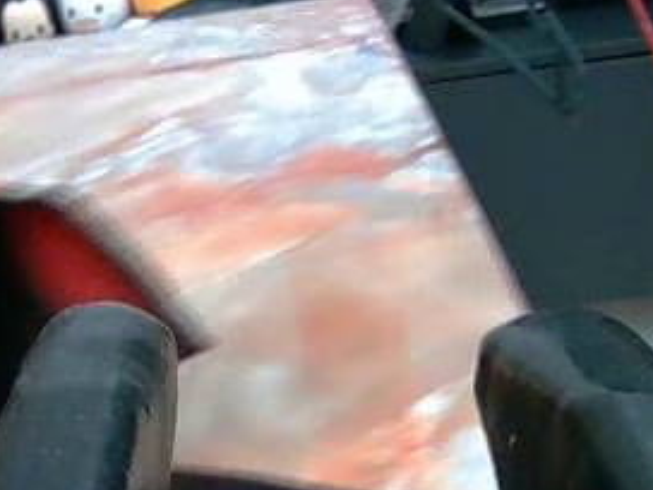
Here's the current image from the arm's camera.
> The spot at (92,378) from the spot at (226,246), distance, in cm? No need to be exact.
My estimate is 36 centimeters.
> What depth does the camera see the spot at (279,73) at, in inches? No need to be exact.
25 inches.
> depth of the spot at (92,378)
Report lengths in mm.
That's 78 millimeters.
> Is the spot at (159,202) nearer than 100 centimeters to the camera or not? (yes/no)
Yes
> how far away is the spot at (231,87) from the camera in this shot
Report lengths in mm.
Estimated at 628 millimeters.
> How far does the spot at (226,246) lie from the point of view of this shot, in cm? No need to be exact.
Around 43 centimeters.
